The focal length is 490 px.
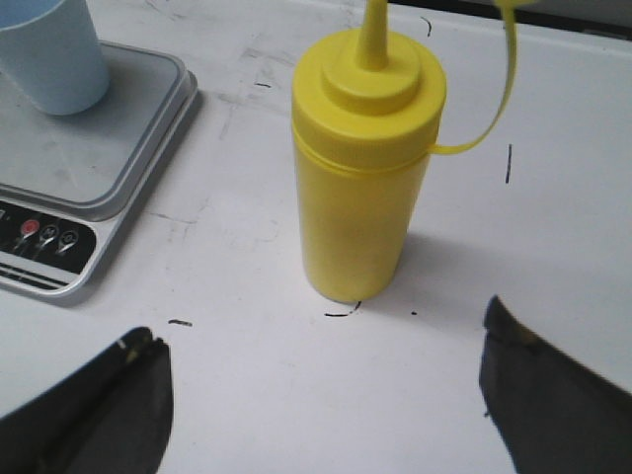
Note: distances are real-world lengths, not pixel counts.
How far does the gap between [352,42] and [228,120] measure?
0.225 metres

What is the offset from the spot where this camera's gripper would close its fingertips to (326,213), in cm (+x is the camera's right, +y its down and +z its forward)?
(0.3, -3.7, 11.1)

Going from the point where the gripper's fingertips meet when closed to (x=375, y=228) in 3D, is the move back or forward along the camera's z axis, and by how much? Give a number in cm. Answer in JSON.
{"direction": "forward", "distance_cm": 11.7}

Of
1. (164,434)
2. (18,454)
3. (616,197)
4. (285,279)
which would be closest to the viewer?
(18,454)

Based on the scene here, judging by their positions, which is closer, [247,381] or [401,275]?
[247,381]

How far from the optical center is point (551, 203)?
1.160 feet

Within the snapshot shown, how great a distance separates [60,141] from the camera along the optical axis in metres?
0.339

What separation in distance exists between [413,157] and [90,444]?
0.149 metres

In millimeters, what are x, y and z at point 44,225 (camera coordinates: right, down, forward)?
(-176, 0, 322)

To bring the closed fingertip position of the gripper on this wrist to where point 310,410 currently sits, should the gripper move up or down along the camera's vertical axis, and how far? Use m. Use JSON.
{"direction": "down", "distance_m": 0.075}

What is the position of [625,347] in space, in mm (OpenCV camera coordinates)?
(192, 75, 301)

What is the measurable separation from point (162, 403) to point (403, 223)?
6.54 inches

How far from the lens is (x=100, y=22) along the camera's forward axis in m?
0.457

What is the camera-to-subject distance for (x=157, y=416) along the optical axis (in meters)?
0.109

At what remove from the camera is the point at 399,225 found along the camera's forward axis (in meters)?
0.247

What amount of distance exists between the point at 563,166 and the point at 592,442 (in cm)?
34.1

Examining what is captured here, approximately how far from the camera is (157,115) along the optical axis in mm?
352

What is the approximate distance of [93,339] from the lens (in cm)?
30.6

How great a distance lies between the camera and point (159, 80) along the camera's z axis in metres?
0.367

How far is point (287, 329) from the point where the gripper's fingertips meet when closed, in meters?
0.196

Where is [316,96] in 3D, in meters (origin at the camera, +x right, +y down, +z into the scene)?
(0.001, -0.050, 0.188)

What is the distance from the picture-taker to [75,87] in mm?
327

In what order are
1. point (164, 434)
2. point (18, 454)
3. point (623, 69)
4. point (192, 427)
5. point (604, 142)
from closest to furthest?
point (18, 454) < point (164, 434) < point (192, 427) < point (604, 142) < point (623, 69)

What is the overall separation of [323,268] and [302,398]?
78mm

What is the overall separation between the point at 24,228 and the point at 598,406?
340 mm

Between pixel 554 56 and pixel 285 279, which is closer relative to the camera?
pixel 285 279
